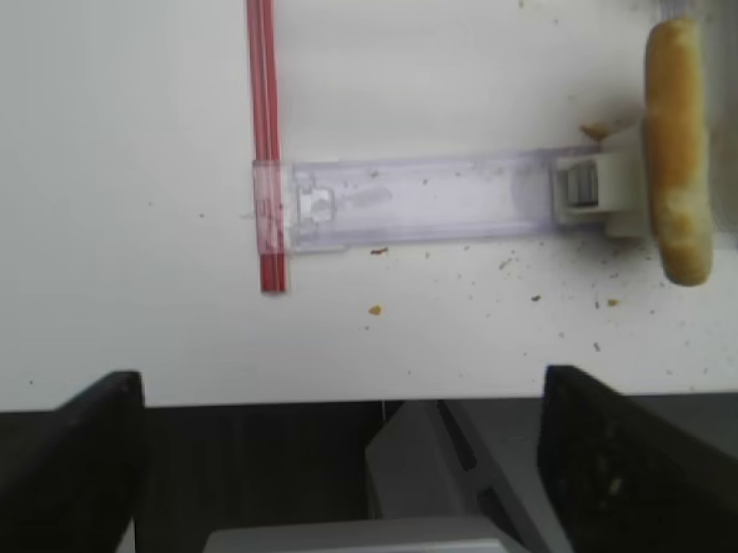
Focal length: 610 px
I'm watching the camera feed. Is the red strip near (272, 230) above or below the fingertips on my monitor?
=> above
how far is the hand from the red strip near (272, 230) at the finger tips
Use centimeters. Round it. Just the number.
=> 14
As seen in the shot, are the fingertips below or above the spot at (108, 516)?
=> above
